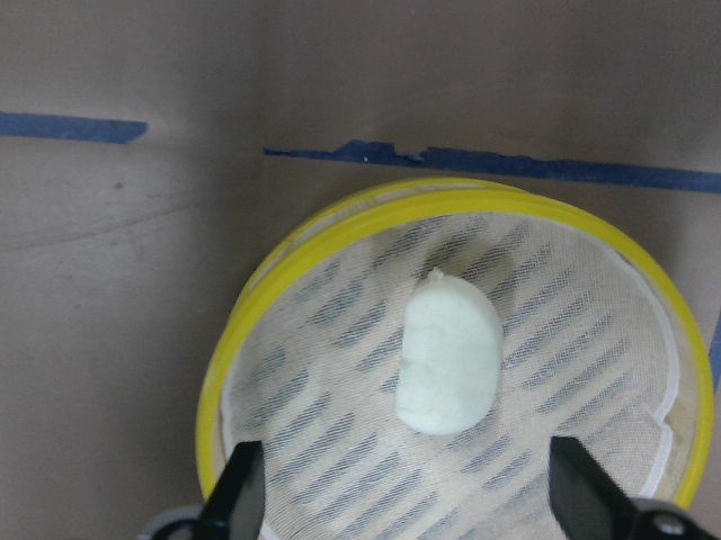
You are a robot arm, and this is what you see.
* **point 108,75 camera distance (mm):** 226
* **direct distance point 245,448–point 540,344 (mm):** 148
* **point 245,448 depth (mm):** 143
* **camera range to point 703,56 (mm):** 244
* **camera depth of point 412,521 (mm):** 253
